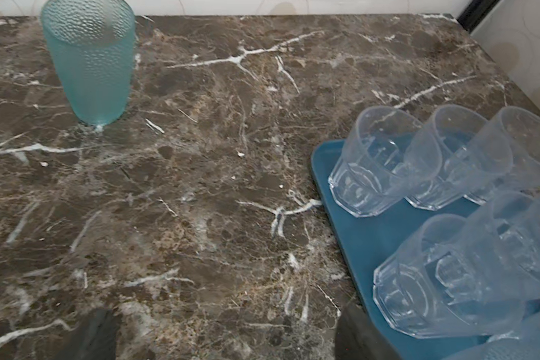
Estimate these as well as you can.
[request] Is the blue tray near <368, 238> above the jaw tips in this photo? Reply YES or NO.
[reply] YES.
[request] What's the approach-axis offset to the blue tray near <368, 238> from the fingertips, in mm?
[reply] 215 mm along the approach axis.
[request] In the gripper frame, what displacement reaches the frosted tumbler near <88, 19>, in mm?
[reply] Move 132 mm left, 27 mm up and 287 mm forward.
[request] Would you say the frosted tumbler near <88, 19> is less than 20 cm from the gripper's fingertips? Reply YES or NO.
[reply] NO.
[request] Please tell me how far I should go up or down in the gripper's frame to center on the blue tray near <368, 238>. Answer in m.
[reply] The up/down move of the end effector in its own frame that lines it up with the blue tray near <368, 238> is 0.172 m down.
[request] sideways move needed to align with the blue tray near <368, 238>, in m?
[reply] It's 0.154 m right.
